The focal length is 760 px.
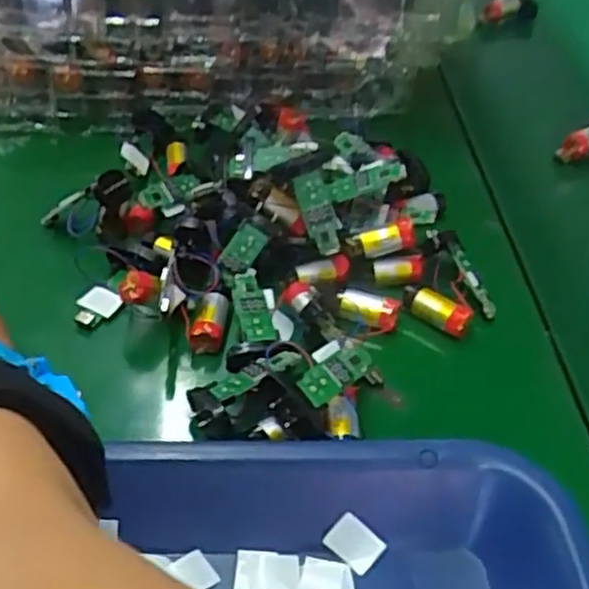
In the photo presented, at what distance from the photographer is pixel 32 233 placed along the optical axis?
0.554m

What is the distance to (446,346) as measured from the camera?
1.927 feet

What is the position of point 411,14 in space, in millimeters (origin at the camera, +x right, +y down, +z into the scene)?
(75, -179, 486)

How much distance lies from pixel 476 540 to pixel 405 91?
320 mm

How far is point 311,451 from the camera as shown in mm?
292

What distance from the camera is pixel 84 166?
0.522 m

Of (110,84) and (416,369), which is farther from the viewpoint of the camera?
(416,369)

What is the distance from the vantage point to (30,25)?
464mm

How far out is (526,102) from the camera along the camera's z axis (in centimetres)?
84.2

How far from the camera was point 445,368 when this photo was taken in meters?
0.611

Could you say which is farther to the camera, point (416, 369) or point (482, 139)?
point (482, 139)

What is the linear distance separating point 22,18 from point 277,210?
0.701 ft

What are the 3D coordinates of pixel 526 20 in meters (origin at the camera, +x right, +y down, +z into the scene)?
(0.215, -0.255, 0.706)

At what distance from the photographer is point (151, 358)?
1.294ft

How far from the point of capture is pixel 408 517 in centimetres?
29.9

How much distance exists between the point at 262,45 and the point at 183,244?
0.598 ft

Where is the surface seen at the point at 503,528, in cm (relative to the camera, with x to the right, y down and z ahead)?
(8.0, 9.0, 29.3)

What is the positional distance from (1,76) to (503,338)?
400 mm

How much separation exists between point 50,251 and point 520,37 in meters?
0.473

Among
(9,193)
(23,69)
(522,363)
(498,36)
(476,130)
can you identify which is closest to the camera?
(23,69)

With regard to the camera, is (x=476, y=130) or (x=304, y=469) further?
(x=476, y=130)

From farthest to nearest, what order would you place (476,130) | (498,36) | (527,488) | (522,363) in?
(476,130)
(498,36)
(522,363)
(527,488)

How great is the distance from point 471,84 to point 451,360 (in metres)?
0.328
